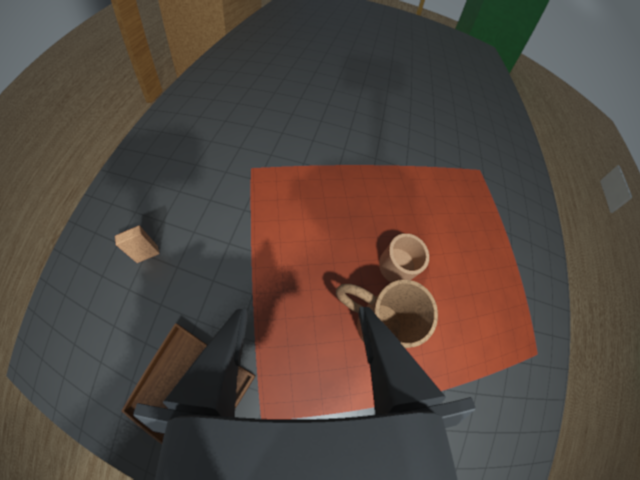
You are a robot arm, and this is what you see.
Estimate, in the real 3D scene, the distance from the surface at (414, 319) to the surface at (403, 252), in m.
0.112 metres
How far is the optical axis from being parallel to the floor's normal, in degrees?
26 degrees
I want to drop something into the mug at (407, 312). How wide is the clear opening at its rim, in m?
0.063 metres
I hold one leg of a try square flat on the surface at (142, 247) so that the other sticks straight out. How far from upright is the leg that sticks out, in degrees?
90 degrees
